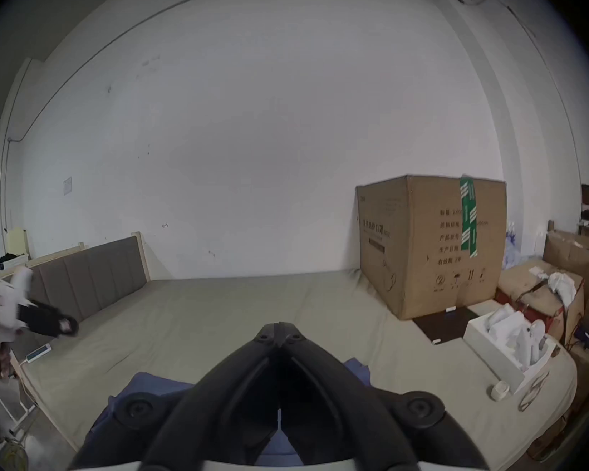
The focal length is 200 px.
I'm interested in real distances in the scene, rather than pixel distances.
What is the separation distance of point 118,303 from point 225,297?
687 mm

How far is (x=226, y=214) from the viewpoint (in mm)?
1186

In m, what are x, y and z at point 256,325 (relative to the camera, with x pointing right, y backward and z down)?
(-0.135, -0.681, 0.328)

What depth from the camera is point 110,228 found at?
3.965 ft

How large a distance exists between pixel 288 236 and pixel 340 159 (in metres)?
0.55

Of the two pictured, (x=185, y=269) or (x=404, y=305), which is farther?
(x=185, y=269)

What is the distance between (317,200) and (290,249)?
334 mm

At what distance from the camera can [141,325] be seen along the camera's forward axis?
639 mm

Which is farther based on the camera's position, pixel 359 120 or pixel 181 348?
pixel 359 120

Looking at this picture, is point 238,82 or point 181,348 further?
point 238,82

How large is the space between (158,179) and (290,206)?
928 mm

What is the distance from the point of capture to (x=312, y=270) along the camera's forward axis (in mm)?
1226

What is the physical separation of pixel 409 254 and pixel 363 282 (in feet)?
1.45

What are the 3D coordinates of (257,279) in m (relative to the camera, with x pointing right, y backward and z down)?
(-0.214, -1.153, 0.257)

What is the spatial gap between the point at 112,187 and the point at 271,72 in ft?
4.85

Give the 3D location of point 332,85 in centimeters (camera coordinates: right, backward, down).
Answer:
(25.4, -104.2, -93.6)

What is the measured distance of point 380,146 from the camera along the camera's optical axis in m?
1.09

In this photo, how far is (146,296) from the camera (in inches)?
37.60

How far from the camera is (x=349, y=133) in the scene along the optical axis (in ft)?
3.59

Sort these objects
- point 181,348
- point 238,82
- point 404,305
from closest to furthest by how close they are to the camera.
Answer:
point 181,348 → point 404,305 → point 238,82

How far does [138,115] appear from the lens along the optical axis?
1065mm

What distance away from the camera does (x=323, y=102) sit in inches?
41.93

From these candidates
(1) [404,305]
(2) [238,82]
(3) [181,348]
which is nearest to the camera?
(3) [181,348]
